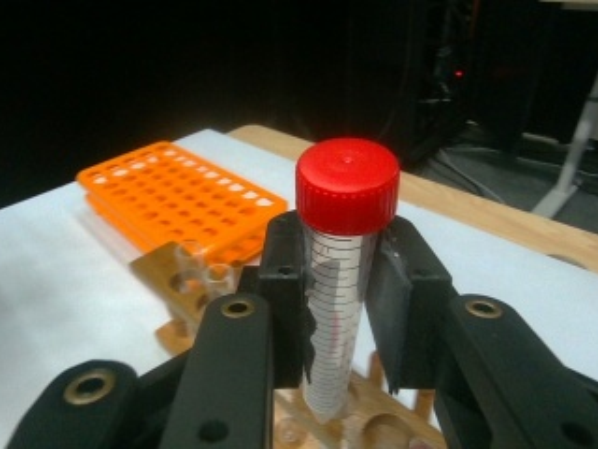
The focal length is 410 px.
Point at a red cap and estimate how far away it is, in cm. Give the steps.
Position in the image: (348, 167)
Opposite edges: (298, 187), (397, 187)
Size in the image = 397 - 298 = 99 px
True size ≈ 1.7 cm
Depth = focal length × true size / size in the image = 410 × 1.7 / 99 = 7.0 cm
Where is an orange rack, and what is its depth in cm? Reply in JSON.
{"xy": [169, 199], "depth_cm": 41.4}
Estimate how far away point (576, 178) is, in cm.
162.6
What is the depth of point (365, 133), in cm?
162.8
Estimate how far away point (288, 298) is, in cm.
6.8
